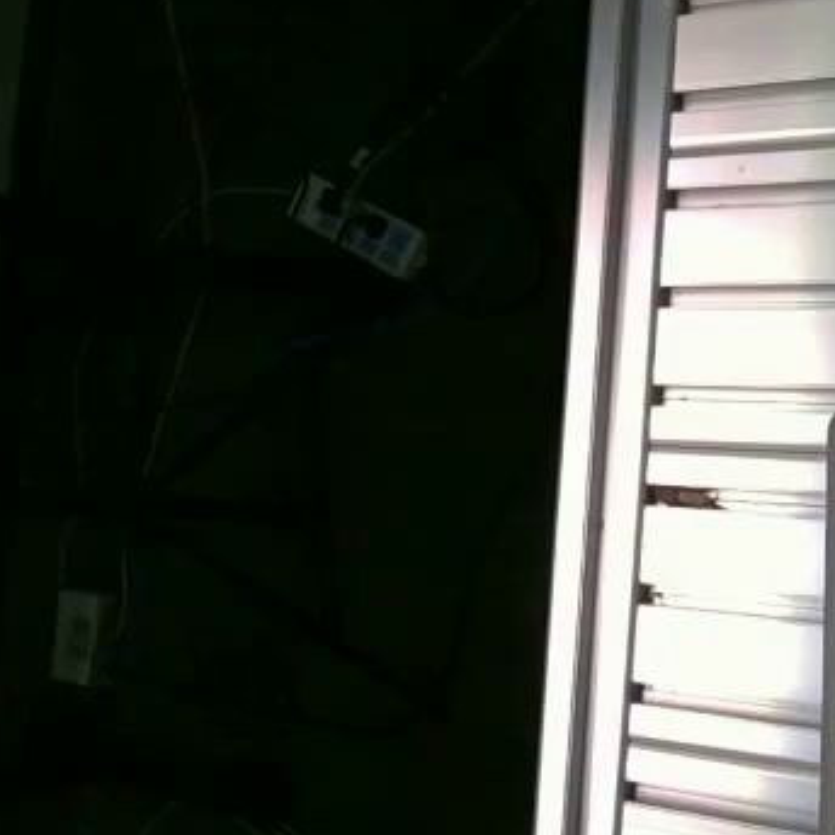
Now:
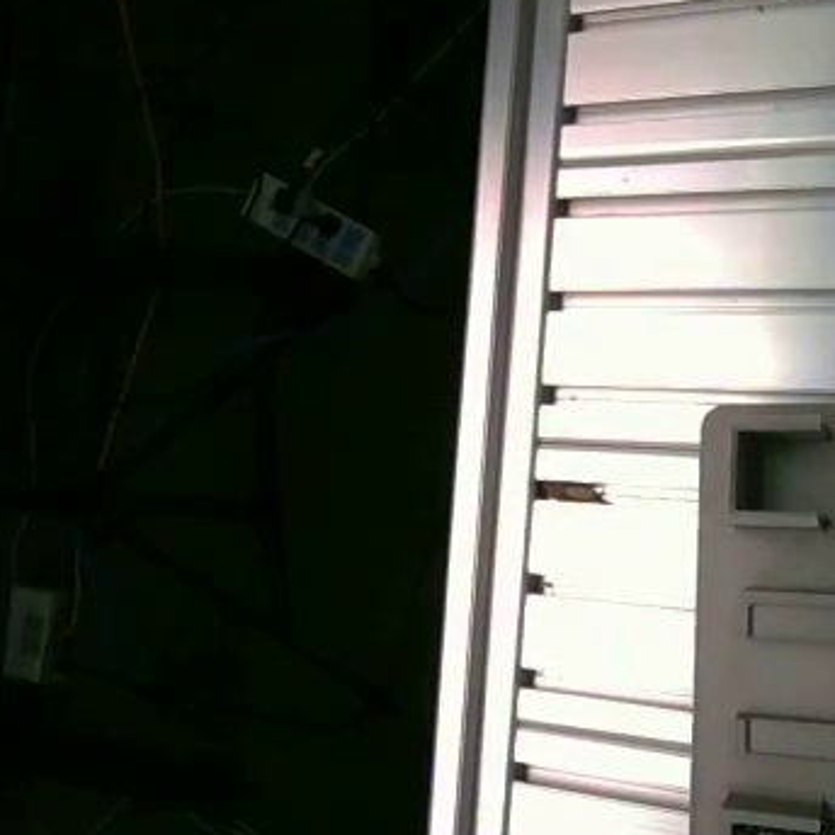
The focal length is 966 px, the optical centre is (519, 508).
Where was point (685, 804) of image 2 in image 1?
[812, 827]
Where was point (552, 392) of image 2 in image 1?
[661, 392]
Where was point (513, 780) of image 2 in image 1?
[623, 799]
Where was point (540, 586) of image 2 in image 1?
[649, 596]
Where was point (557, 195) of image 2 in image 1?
[667, 185]
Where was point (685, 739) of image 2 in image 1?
[810, 757]
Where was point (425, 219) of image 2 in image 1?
[474, 218]
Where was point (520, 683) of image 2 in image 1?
[631, 697]
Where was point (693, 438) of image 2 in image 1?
[819, 440]
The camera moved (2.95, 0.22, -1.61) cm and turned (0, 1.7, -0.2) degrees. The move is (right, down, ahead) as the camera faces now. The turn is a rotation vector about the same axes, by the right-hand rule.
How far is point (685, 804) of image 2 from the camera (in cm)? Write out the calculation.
In image 1: (812, 827)
Lens distortion: small
With the camera's turn undone = (812, 827) rotated by (0, -1.7, 0.2) degrees = (780, 825)
Shift in x = 780 − 685 = 95 px
Pixels from centre = 780 − 519 = 261 px
Depth = (focal length × move right − pixels from centre × move ahead) ÷ shift = (966 × 2.95 − 261 × (-1.61)) ÷ 95 = (2849.7 − (-420.21)) ÷ 95 = 3269.91 ÷ 95 = 34.4 cm
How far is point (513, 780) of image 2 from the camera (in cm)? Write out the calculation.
In image 1: (623, 799)
Lens distortion: small
With the camera's turn undone = (623, 799) rotated by (0, -1.7, 0.2) degrees = (593, 799)
Shift in x = 593 − 513 = 80 px
Pixels from centre = 593 − 519 = 74 px
Depth = (focal length × move right − pixels from centre × move ahead) ÷ shift = (966 × 2.95 − 74 × (-1.61)) ÷ 80 = (2849.7 − (-119.14)) ÷ 80 = 2968.84 ÷ 80 = 37.1 cm
